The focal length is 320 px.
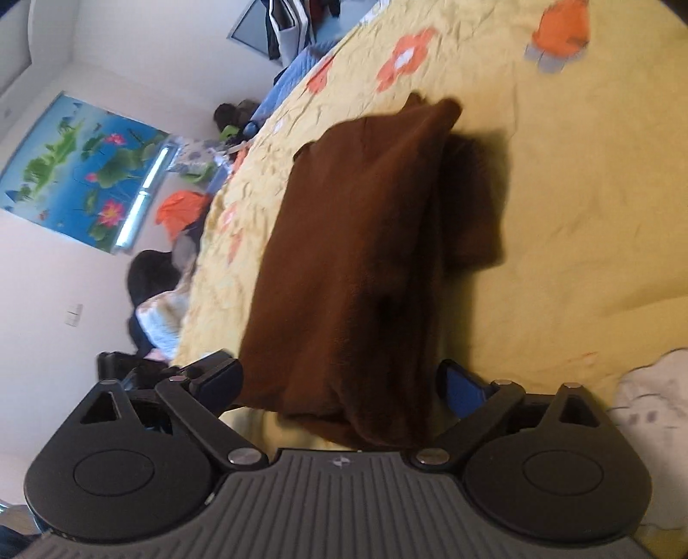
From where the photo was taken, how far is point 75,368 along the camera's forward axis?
5.339 ft

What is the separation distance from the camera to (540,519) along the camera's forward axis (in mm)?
35

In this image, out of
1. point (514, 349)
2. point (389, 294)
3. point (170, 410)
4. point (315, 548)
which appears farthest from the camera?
point (389, 294)

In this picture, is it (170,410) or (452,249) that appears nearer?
(170,410)

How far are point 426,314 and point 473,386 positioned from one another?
6.0cm

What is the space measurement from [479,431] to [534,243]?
0.324ft

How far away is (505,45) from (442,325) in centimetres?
21.3

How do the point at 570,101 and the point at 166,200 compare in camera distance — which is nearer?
the point at 570,101

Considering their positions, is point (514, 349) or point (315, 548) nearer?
point (315, 548)

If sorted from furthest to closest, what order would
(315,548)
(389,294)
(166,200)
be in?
(166,200)
(389,294)
(315,548)

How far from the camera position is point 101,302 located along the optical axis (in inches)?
72.78

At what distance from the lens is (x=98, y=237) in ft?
6.24

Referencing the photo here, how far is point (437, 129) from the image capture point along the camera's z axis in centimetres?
15.2

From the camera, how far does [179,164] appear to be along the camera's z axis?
7.486ft

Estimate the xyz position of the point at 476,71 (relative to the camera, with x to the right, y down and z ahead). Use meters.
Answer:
(0.103, -0.164, 0.184)

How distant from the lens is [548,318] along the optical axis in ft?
0.37

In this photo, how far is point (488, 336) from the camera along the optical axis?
13.5 cm

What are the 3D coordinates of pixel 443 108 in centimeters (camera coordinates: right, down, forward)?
(5.7, -10.0, 15.0)

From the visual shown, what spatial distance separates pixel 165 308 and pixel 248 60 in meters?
2.43

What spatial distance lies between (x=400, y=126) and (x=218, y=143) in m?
2.75

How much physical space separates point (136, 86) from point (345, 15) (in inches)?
90.13

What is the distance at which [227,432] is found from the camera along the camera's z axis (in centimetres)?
6.5

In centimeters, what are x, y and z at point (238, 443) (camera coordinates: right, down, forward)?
(-2.2, 3.4, 6.1)
